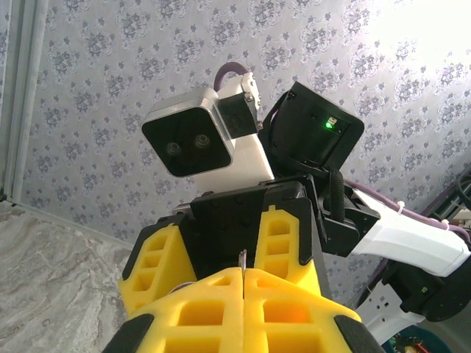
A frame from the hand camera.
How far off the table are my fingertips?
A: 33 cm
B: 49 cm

B

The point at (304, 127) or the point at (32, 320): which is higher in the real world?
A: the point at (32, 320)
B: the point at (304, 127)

B

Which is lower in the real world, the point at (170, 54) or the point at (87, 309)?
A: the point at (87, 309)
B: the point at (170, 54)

A

